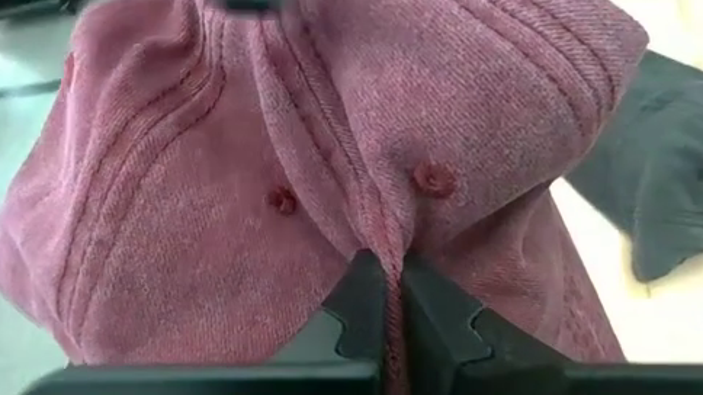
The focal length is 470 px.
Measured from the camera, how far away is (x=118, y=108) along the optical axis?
126mm

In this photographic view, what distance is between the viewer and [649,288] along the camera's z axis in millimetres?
364

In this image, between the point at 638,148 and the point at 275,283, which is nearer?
the point at 275,283

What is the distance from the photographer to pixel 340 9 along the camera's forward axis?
0.119 meters

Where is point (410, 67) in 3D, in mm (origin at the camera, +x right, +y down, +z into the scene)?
(13, -30, 108)

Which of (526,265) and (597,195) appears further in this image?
(597,195)

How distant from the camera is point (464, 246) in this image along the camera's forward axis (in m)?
0.113

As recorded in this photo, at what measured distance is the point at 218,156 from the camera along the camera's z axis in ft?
0.411

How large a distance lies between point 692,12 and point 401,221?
19.74 inches

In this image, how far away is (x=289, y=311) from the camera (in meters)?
0.115

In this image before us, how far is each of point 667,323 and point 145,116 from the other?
0.385 m

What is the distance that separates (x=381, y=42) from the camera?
0.113m

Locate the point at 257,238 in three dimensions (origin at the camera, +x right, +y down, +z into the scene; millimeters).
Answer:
(-24, 11, 120)

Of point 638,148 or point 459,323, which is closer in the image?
point 459,323

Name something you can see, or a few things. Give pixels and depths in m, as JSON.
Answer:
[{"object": "crown", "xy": [379, 240], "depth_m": 0.101}]

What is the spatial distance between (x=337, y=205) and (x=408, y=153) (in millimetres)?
21

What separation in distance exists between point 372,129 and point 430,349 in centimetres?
5.1

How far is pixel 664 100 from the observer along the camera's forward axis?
36.0cm
